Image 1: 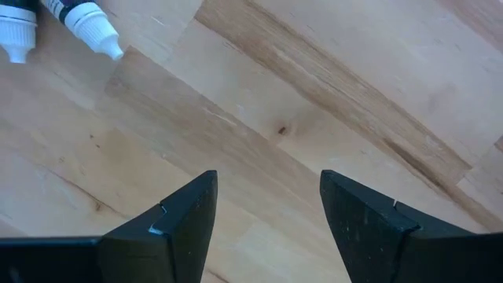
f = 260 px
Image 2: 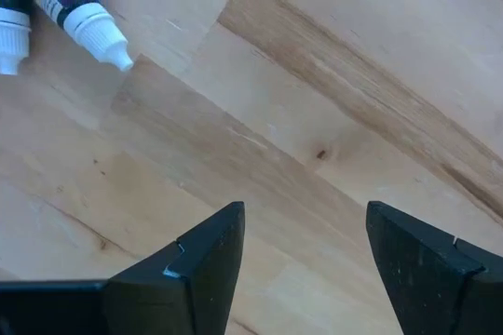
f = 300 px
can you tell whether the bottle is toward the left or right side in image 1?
left
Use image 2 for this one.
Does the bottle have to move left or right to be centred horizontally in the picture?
right
